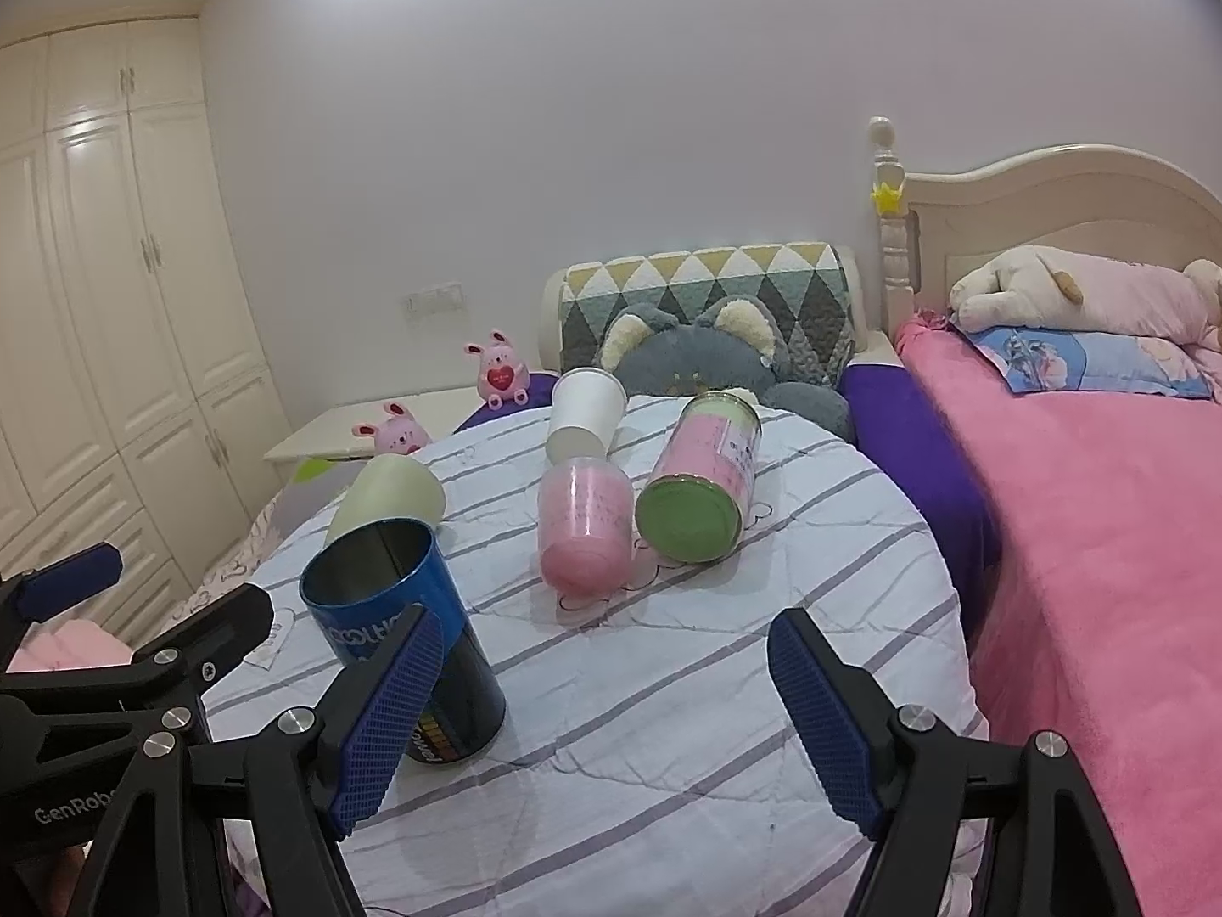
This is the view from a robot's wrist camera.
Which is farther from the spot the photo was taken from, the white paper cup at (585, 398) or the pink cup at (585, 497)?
That would be the white paper cup.

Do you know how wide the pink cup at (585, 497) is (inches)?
Somewhere near 2.2 inches.

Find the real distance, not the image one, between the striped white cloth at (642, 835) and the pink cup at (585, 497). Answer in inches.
The distance is about 7.5 inches.

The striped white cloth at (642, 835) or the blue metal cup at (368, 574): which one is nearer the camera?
The striped white cloth sits closer.

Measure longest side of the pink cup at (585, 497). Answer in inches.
My estimate is 3.4 inches.

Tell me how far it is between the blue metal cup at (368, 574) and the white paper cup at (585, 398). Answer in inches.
Looks like 10.7 inches.

